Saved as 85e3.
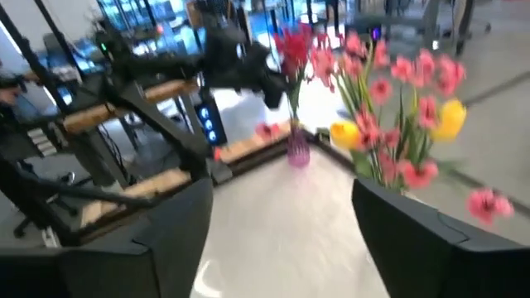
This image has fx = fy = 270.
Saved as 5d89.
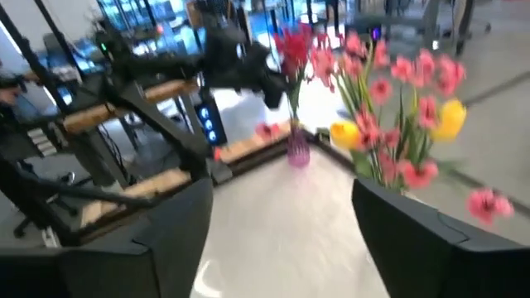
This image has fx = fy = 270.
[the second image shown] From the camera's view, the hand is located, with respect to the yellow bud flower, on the left.
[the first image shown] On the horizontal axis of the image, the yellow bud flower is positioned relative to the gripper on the right.
